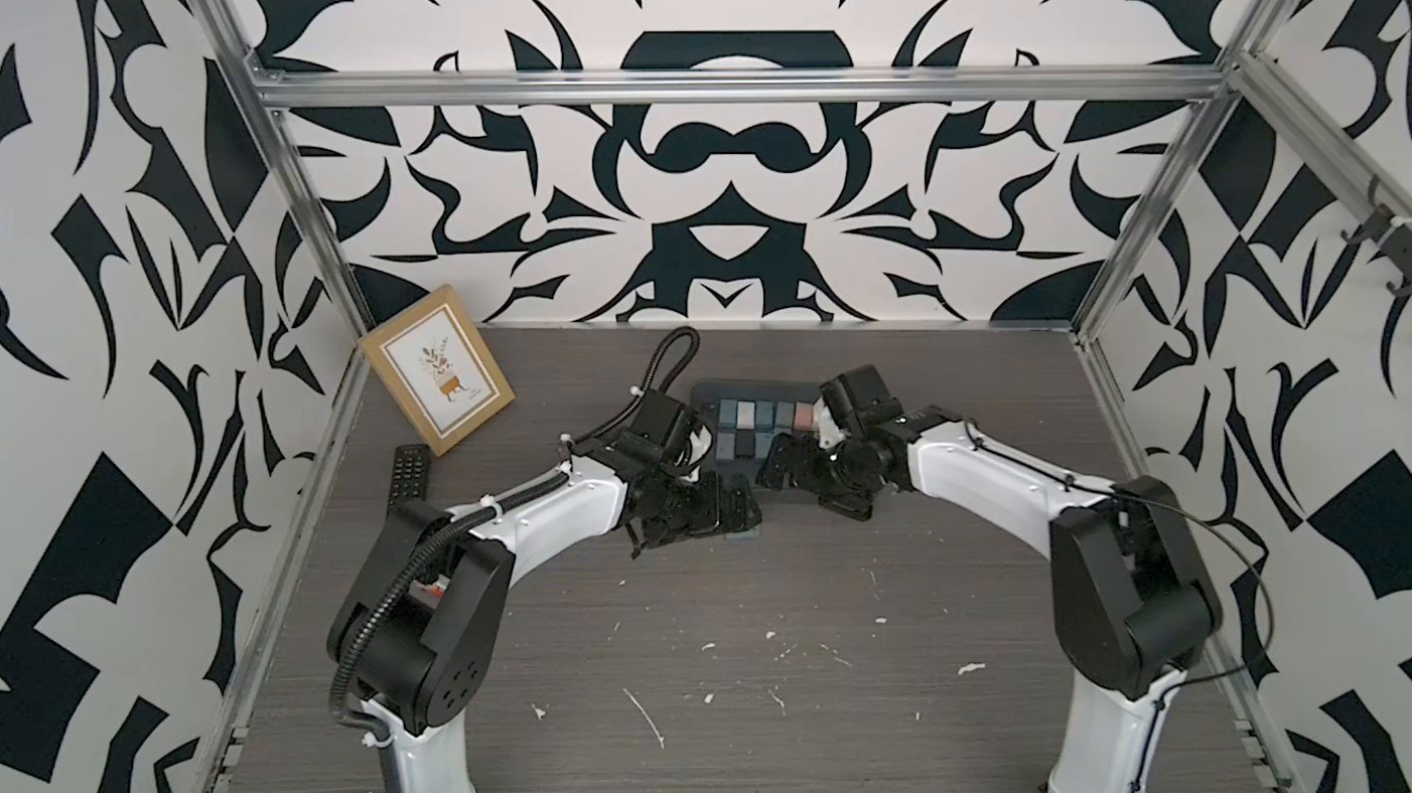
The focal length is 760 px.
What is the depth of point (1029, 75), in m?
0.949
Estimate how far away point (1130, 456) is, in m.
1.127
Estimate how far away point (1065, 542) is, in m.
0.516
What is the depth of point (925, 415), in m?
0.728
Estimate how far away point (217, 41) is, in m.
0.879
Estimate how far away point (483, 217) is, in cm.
110.8
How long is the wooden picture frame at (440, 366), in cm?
19.4
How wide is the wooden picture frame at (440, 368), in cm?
13.4
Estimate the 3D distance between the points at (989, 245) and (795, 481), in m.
0.577
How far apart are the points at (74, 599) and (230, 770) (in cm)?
27.4
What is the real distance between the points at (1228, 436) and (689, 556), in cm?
69.2
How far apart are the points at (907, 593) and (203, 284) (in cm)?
90.8
